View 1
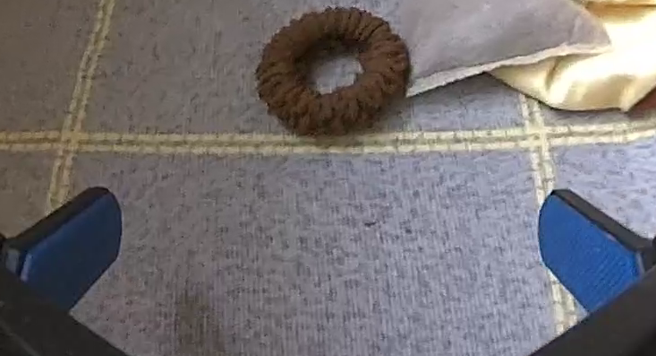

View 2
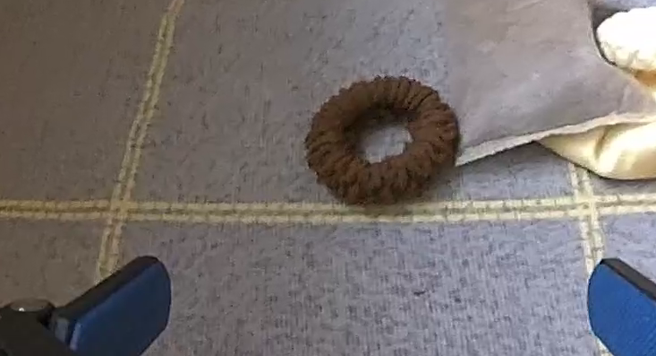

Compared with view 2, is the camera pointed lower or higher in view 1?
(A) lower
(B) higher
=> A
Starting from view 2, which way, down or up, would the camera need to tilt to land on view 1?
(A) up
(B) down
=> B
